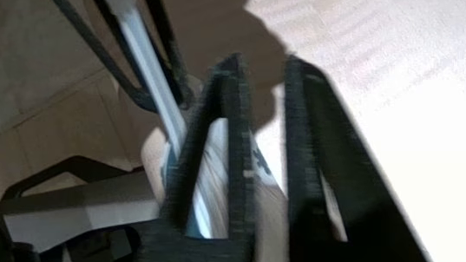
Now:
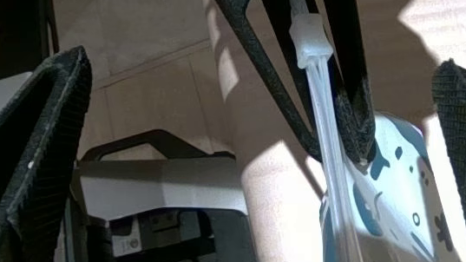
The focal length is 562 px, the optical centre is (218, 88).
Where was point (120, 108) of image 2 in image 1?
[34, 144]
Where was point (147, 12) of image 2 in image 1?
[47, 46]
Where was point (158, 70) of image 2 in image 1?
[67, 101]
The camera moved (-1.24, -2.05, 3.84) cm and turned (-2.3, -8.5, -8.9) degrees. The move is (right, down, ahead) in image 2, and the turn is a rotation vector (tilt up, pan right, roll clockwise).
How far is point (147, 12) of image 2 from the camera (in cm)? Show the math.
Match in image 1: (47, 46)
Lens distortion: small
Without the rotation = (47, 46) rotated by (2.3, 8.5, 8.9) degrees = (144, 6)
Shift in y = 6 - 12 = -6 px, too small to triangulate
Depth: about 135.7 cm
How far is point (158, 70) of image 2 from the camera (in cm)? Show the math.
Match in image 1: (67, 101)
Lens distortion: small
Without the rotation = (67, 101) rotated by (2.3, 8.5, 8.9) degrees = (155, 62)
Shift in y = 62 - 70 = -8 px, too small to triangulate
Depth: about 126.8 cm
